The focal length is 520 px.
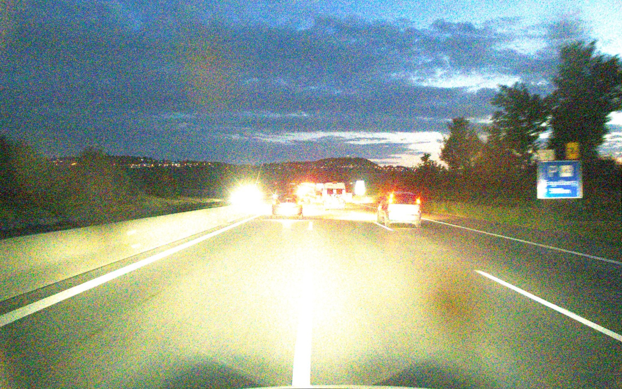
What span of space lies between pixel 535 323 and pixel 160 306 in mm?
4719

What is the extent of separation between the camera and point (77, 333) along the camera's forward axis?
5.57 metres

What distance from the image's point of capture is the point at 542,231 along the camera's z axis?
22808 millimetres

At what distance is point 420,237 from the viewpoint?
18.5m

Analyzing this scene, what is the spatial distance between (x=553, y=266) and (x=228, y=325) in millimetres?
8298

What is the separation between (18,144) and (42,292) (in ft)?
160

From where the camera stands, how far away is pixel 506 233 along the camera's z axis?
20.9 meters

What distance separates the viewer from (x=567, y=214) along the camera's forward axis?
25.2 m

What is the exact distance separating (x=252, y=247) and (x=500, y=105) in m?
33.5

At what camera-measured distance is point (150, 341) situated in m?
5.31

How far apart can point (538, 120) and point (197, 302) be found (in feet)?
136

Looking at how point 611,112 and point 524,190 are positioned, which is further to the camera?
point 524,190

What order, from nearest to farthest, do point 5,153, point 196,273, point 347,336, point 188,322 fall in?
point 347,336 → point 188,322 → point 196,273 → point 5,153

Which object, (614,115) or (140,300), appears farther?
(614,115)

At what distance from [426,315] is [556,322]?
1544 mm

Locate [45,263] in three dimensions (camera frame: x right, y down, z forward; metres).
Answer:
(-4.42, 1.12, 8.53)

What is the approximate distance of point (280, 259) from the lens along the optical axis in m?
12.1

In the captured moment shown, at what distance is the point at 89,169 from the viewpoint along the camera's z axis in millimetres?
68941

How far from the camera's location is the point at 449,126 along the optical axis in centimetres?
6135

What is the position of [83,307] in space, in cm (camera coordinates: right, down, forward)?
(-304, 144, 682)

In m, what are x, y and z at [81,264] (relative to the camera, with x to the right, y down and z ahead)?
(-4.32, 1.29, 9.64)

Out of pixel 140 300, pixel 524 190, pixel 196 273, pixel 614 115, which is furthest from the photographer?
pixel 524 190
